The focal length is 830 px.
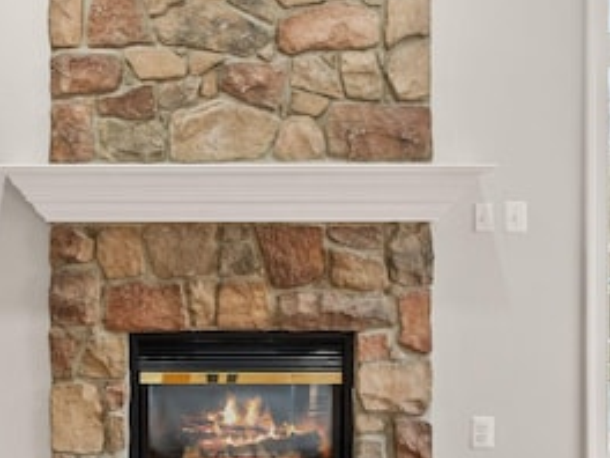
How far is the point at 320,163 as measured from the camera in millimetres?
3098

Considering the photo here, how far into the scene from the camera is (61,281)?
3.09 meters

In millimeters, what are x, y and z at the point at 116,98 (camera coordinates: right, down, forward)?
(-720, -498, 3099)

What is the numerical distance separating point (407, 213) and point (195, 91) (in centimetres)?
93

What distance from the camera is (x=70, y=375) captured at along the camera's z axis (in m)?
3.11

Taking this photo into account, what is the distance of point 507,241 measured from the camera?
3261 millimetres

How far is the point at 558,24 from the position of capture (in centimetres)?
325

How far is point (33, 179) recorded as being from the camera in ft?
9.69

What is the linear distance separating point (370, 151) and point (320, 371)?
2.84ft

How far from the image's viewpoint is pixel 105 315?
3105 mm

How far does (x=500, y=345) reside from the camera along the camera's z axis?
3.27 meters

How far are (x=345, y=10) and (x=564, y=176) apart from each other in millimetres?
1066

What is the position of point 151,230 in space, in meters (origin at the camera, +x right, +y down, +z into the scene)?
(-0.59, 0.00, 3.11)

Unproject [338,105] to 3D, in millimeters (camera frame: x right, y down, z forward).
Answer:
(123, -471, 3147)

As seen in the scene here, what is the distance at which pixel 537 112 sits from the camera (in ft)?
10.7

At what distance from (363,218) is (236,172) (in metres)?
0.50

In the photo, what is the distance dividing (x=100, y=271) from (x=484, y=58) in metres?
1.69

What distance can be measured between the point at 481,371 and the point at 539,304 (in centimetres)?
34
